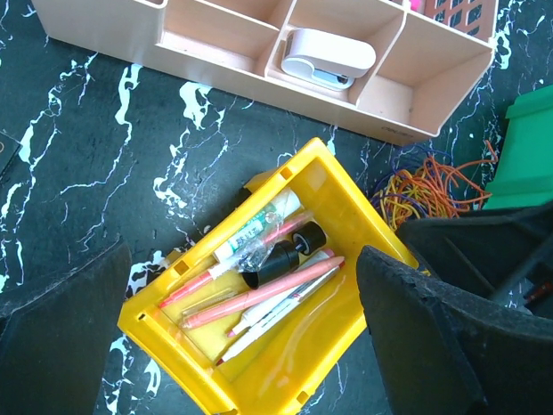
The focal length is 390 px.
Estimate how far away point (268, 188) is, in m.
0.24
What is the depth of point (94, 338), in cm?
11.6
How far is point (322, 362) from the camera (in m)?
0.25
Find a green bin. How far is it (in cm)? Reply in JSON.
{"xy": [550, 112], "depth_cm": 35.9}
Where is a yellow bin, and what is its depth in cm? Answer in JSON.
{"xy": [264, 383], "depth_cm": 27.6}
